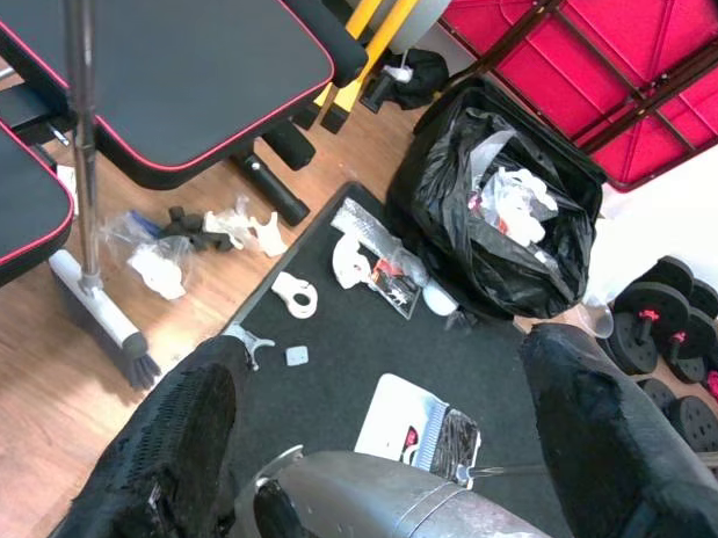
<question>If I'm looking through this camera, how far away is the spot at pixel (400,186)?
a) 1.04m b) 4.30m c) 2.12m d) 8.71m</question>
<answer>a)</answer>
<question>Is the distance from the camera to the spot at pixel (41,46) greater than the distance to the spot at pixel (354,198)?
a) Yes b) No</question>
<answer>b)</answer>
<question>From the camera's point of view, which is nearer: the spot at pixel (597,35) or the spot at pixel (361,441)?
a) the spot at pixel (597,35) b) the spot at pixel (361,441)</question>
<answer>b)</answer>
